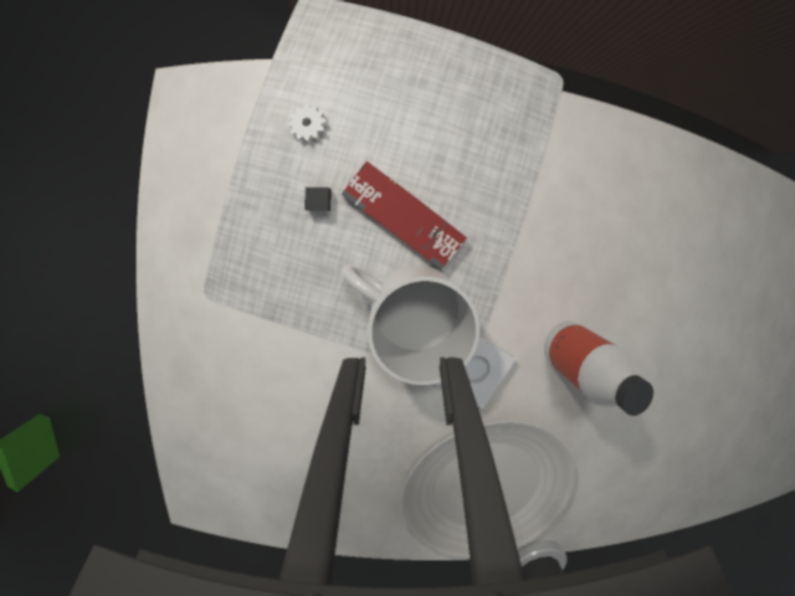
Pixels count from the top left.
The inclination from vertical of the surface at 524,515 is 64°.
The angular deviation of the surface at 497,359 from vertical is 89°.
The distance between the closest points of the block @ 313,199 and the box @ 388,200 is 1.1 centimeters.
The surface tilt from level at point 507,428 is 31°.
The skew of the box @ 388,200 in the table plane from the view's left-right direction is 37°.
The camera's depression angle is 79°.
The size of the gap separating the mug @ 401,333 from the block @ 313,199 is 5.5 centimeters.
